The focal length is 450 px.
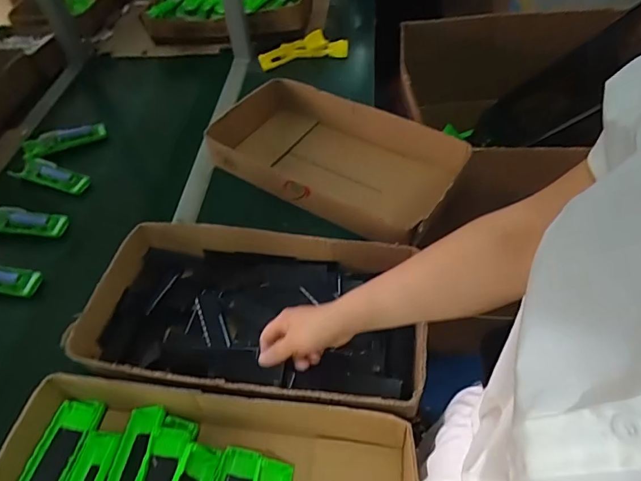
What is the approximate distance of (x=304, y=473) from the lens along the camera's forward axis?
49.7cm

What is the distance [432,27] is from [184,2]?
2.348 ft

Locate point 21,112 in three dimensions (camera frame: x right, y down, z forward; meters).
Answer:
(-0.718, -0.307, 1.070)

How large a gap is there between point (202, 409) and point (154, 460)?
0.231 ft

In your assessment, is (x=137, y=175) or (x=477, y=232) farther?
(x=137, y=175)

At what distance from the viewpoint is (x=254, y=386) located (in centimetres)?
49.8

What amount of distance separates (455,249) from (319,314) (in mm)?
167

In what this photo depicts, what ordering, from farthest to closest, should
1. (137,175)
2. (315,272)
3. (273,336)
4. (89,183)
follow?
(137,175) → (89,183) → (315,272) → (273,336)

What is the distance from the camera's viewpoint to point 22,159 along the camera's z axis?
94.9cm

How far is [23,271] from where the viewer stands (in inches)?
28.56

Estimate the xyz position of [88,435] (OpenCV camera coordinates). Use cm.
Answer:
(-26.8, 22.5, 51.8)

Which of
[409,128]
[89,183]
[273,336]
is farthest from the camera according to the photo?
[89,183]

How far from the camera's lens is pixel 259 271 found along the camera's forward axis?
65.4cm

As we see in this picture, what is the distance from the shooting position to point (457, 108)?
51.56 inches

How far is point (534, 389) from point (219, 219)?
825 mm

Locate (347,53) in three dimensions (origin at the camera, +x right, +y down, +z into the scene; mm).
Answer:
(65, -459, 1114)

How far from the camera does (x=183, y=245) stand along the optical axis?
0.685 metres

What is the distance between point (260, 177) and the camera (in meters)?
0.789

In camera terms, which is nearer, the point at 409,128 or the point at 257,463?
the point at 257,463

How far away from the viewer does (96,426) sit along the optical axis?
1.771 feet

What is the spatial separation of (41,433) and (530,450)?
1.689 ft

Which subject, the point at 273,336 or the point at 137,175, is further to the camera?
the point at 137,175

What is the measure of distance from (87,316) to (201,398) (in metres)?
0.199
